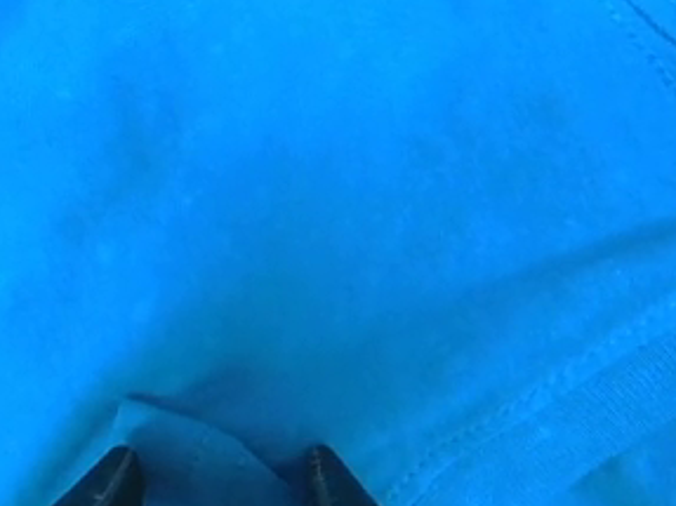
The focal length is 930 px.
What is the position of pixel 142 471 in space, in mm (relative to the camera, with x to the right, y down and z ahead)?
(-31, 35, 143)

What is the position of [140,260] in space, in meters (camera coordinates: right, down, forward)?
(-0.031, 0.001, 0.142)

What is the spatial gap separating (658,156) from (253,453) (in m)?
0.077

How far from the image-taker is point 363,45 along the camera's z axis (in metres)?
0.139

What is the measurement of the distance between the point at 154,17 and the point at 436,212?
0.051 m

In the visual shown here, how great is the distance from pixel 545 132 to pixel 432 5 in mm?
25

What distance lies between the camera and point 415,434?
0.487 feet

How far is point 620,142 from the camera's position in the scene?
0.145 m

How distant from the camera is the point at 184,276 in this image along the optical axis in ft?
0.468

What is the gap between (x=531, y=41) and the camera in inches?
5.55

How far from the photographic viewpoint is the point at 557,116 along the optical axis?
14.3 centimetres

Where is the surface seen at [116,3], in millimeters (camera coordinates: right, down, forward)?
(-32, -36, 136)

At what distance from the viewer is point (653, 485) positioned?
153mm

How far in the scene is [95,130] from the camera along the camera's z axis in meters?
0.139

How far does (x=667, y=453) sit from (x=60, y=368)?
0.325ft

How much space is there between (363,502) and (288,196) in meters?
0.048

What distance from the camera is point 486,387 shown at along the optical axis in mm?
148

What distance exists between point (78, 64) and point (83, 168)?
1.5cm
